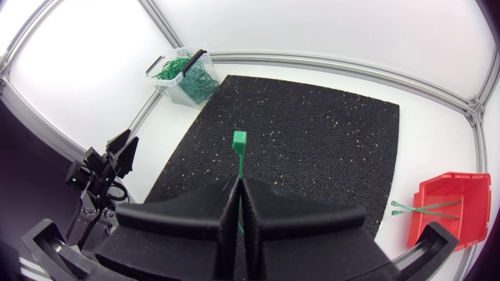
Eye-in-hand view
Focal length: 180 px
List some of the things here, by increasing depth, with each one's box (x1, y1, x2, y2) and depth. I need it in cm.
black rubber mat: [146, 76, 399, 237], 38.6 cm
clear plastic container: [144, 47, 220, 109], 57.5 cm

